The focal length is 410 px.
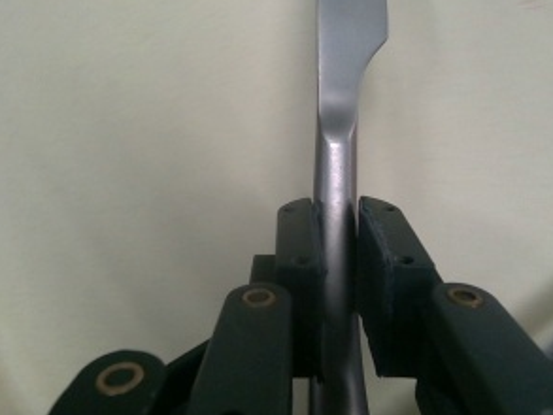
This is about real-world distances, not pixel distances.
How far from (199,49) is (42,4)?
7.4 cm

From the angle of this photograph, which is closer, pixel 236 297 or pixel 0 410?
pixel 236 297

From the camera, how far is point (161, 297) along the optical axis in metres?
0.150

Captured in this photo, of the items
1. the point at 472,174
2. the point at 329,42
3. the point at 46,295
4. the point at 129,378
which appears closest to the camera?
the point at 129,378

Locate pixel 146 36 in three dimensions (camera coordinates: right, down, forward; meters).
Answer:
(-0.051, -0.068, 0.165)

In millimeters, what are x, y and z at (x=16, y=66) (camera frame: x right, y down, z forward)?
(-108, -58, 175)

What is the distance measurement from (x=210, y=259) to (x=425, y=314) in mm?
93

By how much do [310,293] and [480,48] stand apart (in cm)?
11.5

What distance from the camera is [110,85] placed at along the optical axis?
16.5cm

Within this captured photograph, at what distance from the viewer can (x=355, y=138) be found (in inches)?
4.35

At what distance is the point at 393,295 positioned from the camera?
0.074 meters

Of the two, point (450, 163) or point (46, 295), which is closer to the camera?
point (450, 163)

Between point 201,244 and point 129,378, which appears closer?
point 129,378

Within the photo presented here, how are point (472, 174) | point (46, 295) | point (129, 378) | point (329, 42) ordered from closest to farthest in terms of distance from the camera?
point (129, 378), point (329, 42), point (472, 174), point (46, 295)

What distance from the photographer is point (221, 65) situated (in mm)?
157

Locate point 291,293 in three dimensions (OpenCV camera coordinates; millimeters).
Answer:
(3, 16, 77)

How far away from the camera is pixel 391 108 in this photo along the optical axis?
14.3 centimetres

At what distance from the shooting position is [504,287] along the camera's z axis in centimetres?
12.9

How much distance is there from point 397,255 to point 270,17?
0.116m

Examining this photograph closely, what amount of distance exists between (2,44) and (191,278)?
5.09 inches

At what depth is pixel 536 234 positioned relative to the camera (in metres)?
0.129

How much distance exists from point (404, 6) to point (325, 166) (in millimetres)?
82

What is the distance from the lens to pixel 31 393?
15.3 centimetres
